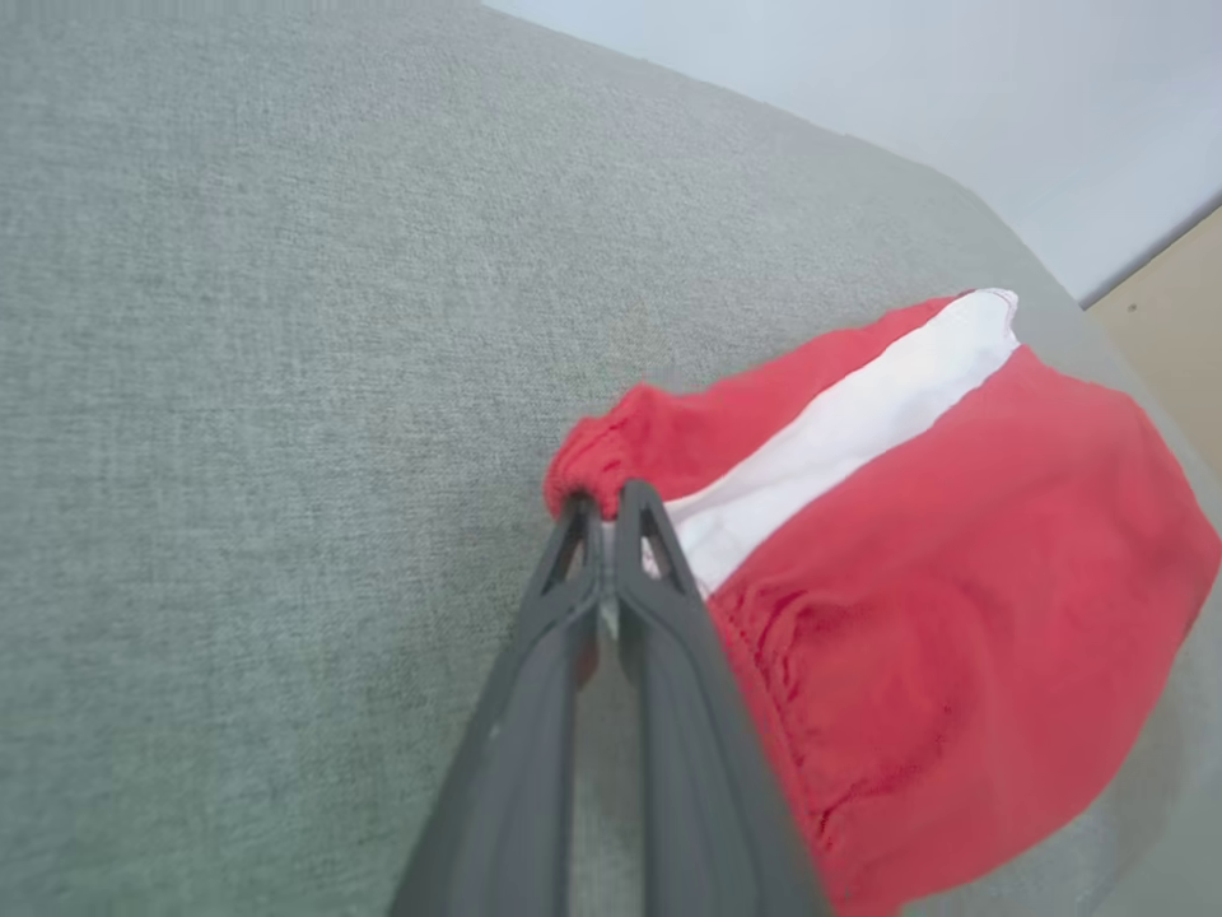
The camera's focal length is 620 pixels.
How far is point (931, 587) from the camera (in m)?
0.197
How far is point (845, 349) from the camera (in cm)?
23.7
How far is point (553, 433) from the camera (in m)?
0.170
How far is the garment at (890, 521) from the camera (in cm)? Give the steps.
Actual size ≈ 17.4 cm
Opposite edges: (775, 360), (1090, 800)
Size in pixels = sqrt((1090 - 775)^2 + (800 - 360)^2) = 541 px
Distance = focal length * actual size / size in pixels = 620 * 17.4 / 541 = 19.9 cm
